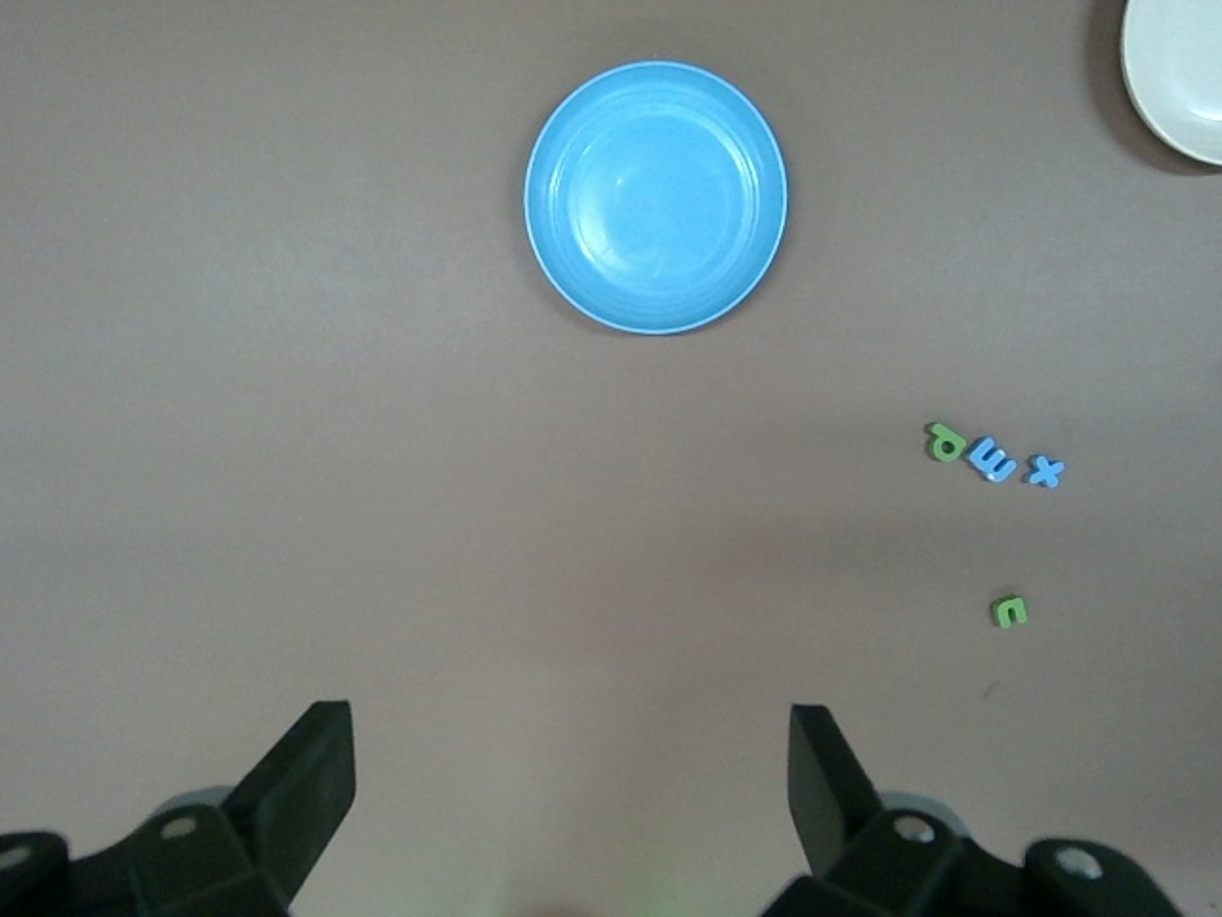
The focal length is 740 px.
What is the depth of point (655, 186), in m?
0.578
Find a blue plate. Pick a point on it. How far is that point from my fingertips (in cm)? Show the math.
Where the fingertips would meet: pixel (570, 746), depth ≈ 16.4 cm
Blue plate: pixel (657, 197), depth ≈ 57.9 cm
Forward = object depth − fingertip depth = 57.9 − 16.4 = 41.5 cm
Right of the fingertips ≈ 4.2 cm
Down from the fingertips ≈ -27.3 cm
Distance = √(forward² + right² + down²) = √(41.5² + 4.2² + (-27.3)²) = 49.9 cm
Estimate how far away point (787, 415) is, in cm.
61.1
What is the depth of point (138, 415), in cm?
61.6
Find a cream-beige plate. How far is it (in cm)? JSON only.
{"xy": [1173, 79], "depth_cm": 55.4}
